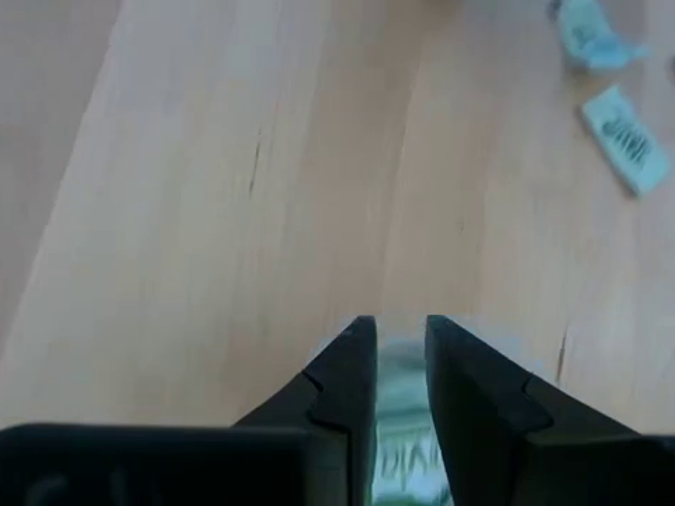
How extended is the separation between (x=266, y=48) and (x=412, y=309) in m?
0.140

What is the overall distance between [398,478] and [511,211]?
146 millimetres

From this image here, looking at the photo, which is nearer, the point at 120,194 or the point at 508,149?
the point at 120,194

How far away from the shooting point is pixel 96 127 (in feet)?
0.620

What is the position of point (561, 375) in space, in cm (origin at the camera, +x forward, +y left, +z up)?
(21.6, -10.8, -5.9)

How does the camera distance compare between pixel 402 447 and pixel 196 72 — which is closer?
pixel 402 447

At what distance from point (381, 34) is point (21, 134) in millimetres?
169

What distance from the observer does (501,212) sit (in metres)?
0.227

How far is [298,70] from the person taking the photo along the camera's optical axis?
8.52 inches

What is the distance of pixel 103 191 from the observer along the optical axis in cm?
18.5

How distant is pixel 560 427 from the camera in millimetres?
57

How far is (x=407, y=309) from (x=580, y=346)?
93mm

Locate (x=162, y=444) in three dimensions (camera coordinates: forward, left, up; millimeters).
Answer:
(35, 14, -15)

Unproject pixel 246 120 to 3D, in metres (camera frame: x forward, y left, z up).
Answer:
(0.205, 0.041, 0.060)

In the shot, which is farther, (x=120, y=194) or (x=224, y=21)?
(x=224, y=21)

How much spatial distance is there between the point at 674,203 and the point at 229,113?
0.812 feet

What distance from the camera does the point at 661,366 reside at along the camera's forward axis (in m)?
0.231

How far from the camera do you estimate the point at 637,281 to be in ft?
0.779

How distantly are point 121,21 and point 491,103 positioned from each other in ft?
0.596

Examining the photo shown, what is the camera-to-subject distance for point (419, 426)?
141 mm

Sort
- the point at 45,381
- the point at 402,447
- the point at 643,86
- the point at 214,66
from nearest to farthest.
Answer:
the point at 402,447 < the point at 45,381 < the point at 214,66 < the point at 643,86

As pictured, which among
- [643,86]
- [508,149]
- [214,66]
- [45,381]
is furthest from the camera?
[643,86]

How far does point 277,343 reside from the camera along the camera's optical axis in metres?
0.188
